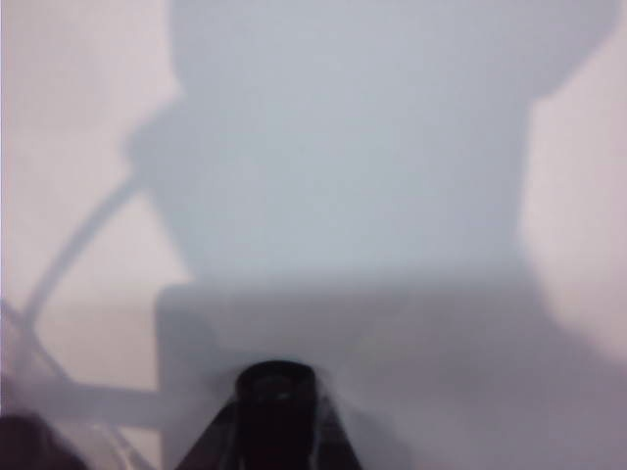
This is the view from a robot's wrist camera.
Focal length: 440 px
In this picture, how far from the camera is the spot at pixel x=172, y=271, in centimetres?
10.1 centimetres
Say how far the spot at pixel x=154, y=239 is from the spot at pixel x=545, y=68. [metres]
0.087 metres
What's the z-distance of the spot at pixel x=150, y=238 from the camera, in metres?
0.100 metres
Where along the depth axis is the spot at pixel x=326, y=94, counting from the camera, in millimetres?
90 millimetres
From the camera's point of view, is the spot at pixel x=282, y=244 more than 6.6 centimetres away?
Yep
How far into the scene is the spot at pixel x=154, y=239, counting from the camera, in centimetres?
10.0 centimetres
